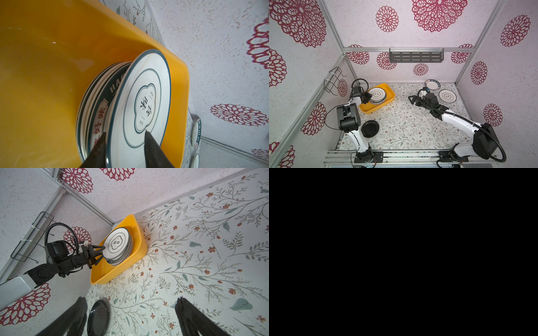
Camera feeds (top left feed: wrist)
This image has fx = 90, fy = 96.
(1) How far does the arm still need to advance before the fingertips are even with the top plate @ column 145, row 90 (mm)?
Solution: roughly 50 mm
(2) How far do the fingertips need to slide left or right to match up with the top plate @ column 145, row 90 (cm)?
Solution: 2.7 cm right
